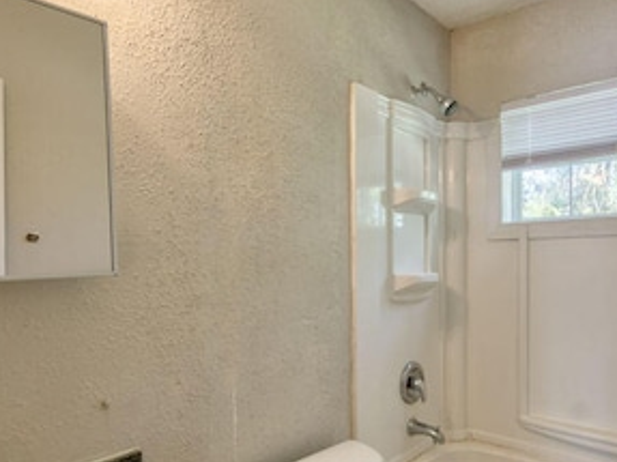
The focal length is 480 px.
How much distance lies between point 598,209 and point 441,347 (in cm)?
91

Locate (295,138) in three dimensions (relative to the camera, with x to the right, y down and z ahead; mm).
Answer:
(-19, -279, 1532)

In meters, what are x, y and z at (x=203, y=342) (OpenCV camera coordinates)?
(-0.26, 0.30, 1.27)

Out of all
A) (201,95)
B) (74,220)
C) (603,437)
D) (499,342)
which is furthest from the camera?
(499,342)

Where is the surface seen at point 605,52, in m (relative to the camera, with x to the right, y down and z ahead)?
(1.20, -0.71, 1.82)

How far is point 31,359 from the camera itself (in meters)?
1.02

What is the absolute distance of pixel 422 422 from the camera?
76.9 inches

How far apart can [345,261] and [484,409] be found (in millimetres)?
1090

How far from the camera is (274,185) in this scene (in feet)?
4.79

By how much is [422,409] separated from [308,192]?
1127 mm

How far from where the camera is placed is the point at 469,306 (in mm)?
2163

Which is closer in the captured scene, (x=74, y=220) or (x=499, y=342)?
(x=74, y=220)

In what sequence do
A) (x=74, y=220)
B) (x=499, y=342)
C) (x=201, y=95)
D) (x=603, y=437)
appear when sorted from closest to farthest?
(x=74, y=220) < (x=201, y=95) < (x=603, y=437) < (x=499, y=342)

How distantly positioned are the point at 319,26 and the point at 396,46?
0.46 m

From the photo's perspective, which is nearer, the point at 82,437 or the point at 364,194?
the point at 82,437

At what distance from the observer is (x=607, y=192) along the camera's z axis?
6.03ft

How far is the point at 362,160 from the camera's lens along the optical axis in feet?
5.67

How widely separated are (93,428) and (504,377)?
5.51ft

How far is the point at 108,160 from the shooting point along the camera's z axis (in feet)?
3.66

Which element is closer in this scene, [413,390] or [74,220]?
[74,220]

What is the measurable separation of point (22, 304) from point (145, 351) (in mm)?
273

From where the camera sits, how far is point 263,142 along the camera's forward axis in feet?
4.73

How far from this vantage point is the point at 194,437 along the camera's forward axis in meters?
1.24
